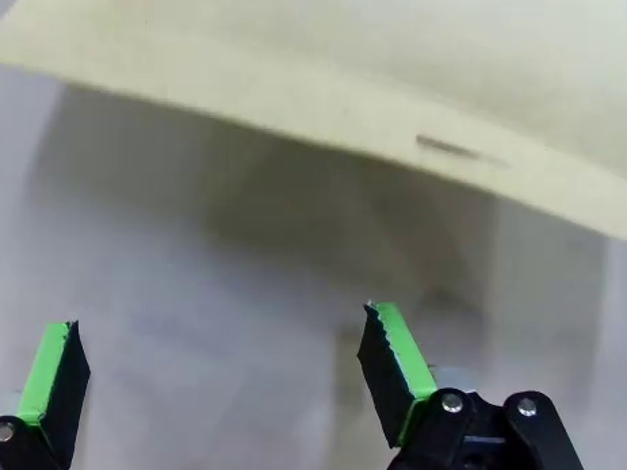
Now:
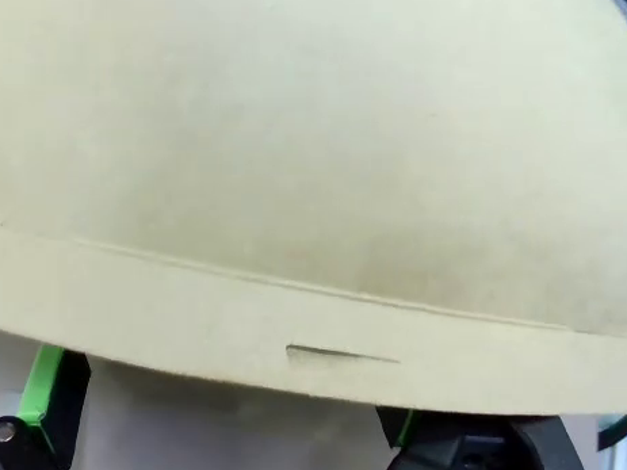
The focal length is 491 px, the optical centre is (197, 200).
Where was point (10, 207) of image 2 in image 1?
[155, 20]
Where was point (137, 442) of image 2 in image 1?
[232, 289]
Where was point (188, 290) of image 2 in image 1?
[318, 97]
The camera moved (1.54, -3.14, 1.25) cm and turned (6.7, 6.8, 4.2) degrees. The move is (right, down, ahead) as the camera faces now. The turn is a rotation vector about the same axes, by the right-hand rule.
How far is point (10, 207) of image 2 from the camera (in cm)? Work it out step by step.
Match in image 1: (155, 20)
Lens distortion: too large to triangulate
Depth: about 10.6 cm
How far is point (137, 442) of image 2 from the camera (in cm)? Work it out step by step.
Match in image 1: (232, 289)
Lens distortion: too large to triangulate
Depth: about 15.1 cm
